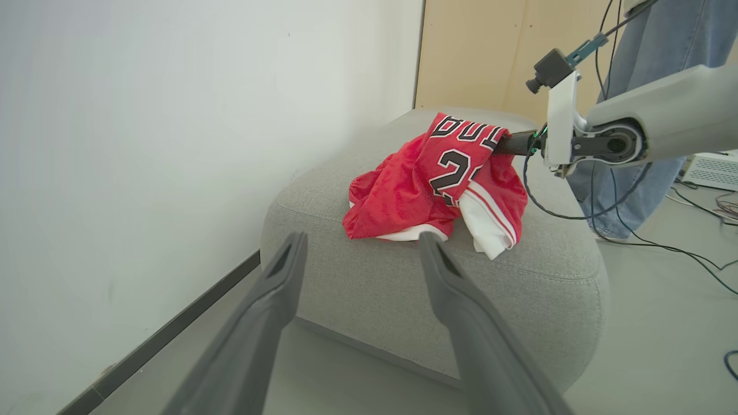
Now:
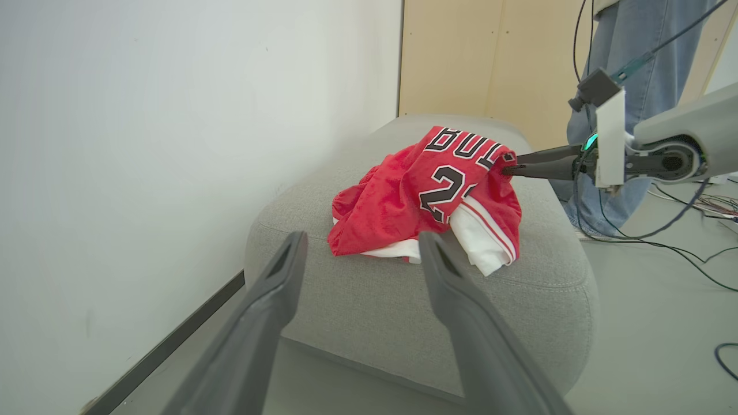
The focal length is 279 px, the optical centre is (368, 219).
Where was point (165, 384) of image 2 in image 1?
[179, 356]
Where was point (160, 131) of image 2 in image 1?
[184, 112]
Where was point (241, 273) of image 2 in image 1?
[257, 253]
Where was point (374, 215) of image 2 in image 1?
[389, 200]
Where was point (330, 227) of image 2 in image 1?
[346, 210]
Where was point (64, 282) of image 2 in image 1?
[89, 252]
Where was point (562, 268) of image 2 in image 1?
[575, 260]
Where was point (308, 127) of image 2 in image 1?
[325, 115]
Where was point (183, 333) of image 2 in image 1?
[198, 309]
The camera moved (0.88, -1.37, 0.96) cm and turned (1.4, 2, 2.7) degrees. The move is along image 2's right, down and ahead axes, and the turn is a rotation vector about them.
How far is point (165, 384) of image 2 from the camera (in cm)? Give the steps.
Match in image 1: (179, 356)
Lens distortion: too large to triangulate
Depth ≈ 56.3 cm
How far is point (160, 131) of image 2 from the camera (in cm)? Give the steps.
Match in image 1: (184, 112)
Lens distortion: small
With the camera's turn undone = (184, 112) rotated by (-1.4, -2, -2.7) degrees = (167, 126)
Shift in x = 167 - 160 = 7 px, too small to triangulate
Depth ≈ 54.2 cm
